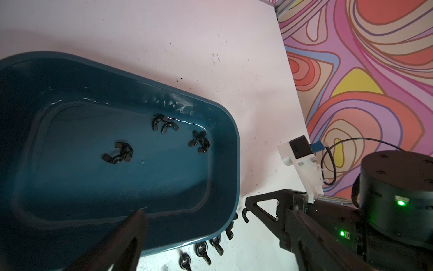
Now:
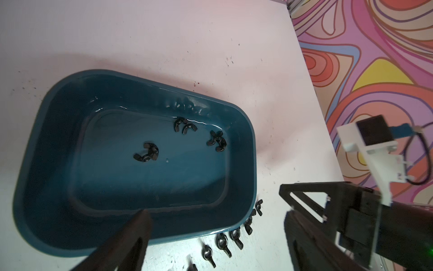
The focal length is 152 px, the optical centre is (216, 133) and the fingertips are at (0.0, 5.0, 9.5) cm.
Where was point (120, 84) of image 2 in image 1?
[84, 72]
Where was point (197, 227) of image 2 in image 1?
[176, 235]
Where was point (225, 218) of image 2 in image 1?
[206, 224]
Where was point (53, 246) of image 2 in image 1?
out of view
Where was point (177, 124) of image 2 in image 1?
[155, 122]
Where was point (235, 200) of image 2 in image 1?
[217, 204]
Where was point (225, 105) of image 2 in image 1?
[209, 104]
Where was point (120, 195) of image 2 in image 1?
[83, 202]
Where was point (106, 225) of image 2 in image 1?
[61, 240]
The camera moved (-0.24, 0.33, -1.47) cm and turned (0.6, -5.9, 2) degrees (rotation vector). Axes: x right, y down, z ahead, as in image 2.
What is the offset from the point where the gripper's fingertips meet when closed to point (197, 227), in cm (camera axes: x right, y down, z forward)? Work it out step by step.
Match in image 1: (176, 235)
Lens distortion: small
With the camera's turn undone = (176, 235) rotated by (-0.6, 5.9, -2) degrees = (196, 236)
Parallax in y = 236 − 227 = 9 px, too small to triangulate
Depth by eye ≈ 18.0 cm
Right of the camera ≈ -2.3 cm
Down from the camera ≈ 10.5 cm
From the fingertips = (right, down, depth) − fingertips = (-2.3, 10.5, 18.0) − (0.0, 5.0, 9.5) = (-2.3, 5.5, 8.5) cm
Would closing now pinch that exact spot? no
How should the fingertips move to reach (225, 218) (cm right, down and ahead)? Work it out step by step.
Match in image 1: (206, 224)
Lens distortion: small
With the camera's turn undone = (206, 224) rotated by (-0.6, 5.9, -2) degrees = (225, 226)
Parallax in y = 226 − 218 = 8 px, too small to triangulate
Depth by eye ≈ 21.1 cm
Right of the camera ≈ 1.1 cm
Down from the camera ≈ 11.1 cm
From the fingertips = (right, down, depth) − fingertips = (1.1, 11.1, 21.1) − (0.0, 5.0, 9.5) = (1.1, 6.1, 11.6) cm
Would closing now pinch that exact spot? no
